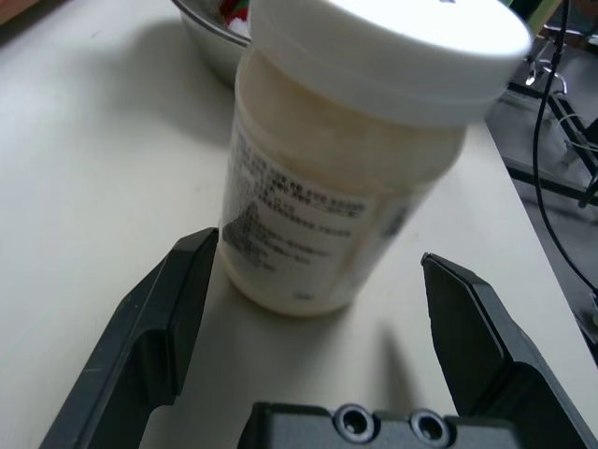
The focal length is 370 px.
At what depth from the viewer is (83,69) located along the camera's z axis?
0.184 meters

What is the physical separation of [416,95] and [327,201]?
0.028 metres

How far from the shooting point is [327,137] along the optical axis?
7.1 centimetres

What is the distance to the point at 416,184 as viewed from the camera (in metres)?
0.078

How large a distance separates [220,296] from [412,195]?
75 millimetres

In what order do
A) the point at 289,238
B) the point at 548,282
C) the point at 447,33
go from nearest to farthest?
the point at 447,33
the point at 289,238
the point at 548,282

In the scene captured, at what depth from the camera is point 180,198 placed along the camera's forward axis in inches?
5.76

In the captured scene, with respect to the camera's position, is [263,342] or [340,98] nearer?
[340,98]

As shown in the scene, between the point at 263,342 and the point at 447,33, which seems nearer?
the point at 447,33

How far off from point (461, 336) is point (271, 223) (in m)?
0.052

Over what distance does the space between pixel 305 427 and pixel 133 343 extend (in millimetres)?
32

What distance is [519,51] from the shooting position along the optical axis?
65 mm

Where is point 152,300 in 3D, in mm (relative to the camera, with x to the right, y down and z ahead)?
(-29, 14, 72)

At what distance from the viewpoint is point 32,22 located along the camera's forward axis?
200 millimetres

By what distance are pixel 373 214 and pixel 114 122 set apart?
0.455ft

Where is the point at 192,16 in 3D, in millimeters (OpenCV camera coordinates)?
(-46, -91, 158)

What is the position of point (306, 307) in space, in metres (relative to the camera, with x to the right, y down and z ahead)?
(0.002, 0.025, 0.115)

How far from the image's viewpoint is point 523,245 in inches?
7.16

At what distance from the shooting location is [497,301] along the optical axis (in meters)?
0.083

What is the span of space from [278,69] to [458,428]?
0.233 feet

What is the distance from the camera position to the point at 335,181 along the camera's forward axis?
0.075m

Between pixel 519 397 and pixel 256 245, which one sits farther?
pixel 256 245

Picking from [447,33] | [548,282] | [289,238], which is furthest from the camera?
[548,282]
